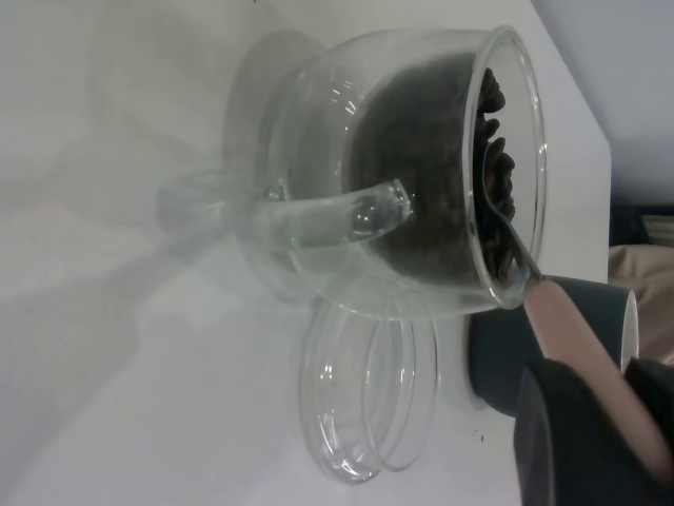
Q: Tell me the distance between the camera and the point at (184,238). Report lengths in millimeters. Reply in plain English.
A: About 194 mm from the camera.
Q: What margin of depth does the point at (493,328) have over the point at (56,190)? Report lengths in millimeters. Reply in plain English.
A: About 236 mm.
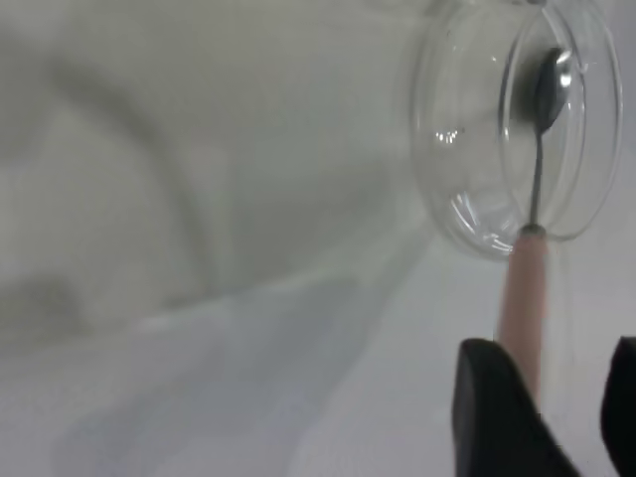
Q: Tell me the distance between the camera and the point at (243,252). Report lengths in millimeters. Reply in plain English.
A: About 144 mm from the camera.
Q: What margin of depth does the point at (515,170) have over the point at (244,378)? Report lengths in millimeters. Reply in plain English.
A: About 71 mm.
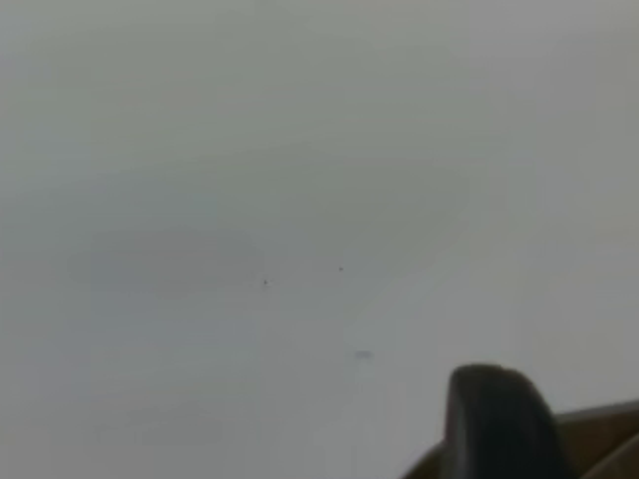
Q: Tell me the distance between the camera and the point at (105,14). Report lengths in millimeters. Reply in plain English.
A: About 532 mm from the camera.
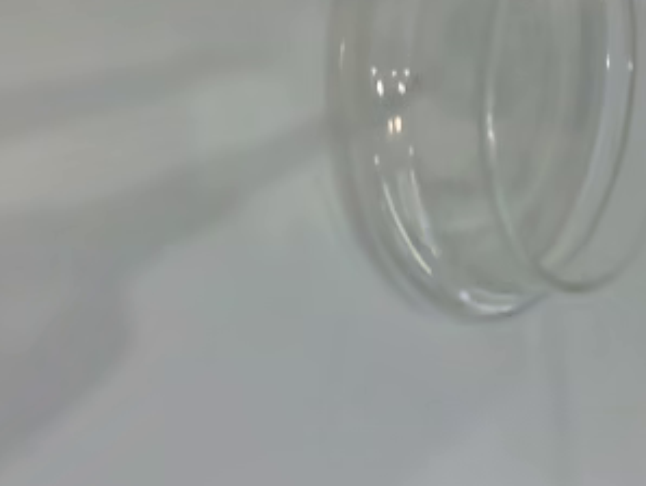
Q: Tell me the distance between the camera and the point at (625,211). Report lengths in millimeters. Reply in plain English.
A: About 293 mm from the camera.
